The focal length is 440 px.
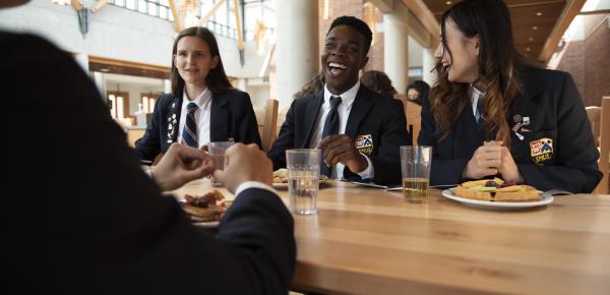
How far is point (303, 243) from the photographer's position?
81 centimetres

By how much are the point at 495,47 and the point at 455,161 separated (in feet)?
1.68

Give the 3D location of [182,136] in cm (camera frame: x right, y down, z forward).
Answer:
(-74, -6, 267)

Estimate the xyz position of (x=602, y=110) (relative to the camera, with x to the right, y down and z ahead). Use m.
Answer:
(1.40, -0.17, 2.08)

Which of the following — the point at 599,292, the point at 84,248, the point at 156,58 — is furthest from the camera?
the point at 156,58

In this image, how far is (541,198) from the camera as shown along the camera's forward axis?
3.71ft

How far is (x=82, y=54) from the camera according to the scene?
13859 millimetres

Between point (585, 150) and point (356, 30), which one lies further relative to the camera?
point (356, 30)

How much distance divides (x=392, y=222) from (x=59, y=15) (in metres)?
14.8

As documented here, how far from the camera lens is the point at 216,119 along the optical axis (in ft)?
9.09

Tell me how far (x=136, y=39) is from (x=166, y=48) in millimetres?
1421

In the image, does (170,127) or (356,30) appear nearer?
(356,30)

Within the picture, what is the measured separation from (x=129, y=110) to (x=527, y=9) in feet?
54.6

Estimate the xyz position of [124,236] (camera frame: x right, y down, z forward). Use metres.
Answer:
(-0.17, 0.08, 0.41)

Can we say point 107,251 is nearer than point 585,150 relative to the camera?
Yes

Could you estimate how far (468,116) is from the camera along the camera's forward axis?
5.91 ft

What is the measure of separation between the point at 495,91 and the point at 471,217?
2.73 feet

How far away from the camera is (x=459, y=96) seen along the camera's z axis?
6.06 ft

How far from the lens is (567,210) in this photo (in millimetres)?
1077

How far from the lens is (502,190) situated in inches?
43.5

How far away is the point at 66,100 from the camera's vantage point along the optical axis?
0.40 m

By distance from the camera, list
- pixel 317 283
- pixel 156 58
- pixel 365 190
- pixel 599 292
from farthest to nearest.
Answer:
pixel 156 58
pixel 365 190
pixel 317 283
pixel 599 292

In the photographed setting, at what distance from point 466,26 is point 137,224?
5.31ft
